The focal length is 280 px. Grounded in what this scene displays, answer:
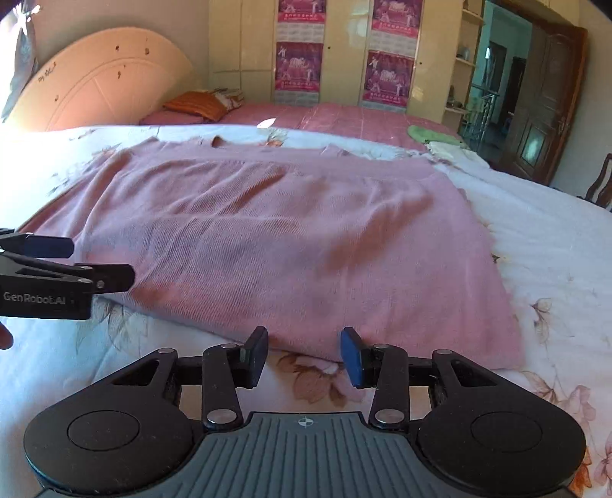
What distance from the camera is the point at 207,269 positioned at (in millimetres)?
191

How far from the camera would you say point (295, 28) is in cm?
168.1

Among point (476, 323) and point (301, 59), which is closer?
point (476, 323)

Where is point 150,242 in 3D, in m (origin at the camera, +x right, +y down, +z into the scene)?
(-0.124, -0.020, 0.205)

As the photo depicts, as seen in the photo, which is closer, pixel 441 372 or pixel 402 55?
pixel 441 372

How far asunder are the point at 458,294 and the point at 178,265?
7.99 inches

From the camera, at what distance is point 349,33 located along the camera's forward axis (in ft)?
5.432

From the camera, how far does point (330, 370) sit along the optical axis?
0.482 ft

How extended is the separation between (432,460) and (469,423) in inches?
0.57

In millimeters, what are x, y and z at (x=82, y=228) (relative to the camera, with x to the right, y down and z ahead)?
(-228, -40, 224)

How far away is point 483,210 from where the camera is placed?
0.282 metres

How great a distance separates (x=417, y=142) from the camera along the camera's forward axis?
46.14 inches

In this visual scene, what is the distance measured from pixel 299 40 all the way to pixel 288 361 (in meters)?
2.443

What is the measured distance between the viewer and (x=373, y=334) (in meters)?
0.163

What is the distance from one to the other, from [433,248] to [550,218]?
0.259 m

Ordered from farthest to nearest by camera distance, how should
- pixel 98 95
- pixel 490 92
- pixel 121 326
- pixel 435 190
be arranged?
pixel 490 92
pixel 98 95
pixel 435 190
pixel 121 326

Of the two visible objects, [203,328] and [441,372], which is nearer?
[441,372]

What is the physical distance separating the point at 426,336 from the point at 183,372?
139mm

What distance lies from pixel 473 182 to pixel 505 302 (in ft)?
0.735

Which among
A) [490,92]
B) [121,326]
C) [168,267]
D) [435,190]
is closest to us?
[121,326]

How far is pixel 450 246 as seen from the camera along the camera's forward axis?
0.742 feet

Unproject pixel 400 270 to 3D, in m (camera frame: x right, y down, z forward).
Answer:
(0.068, 0.002, 0.202)

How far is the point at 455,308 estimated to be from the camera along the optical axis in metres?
0.178
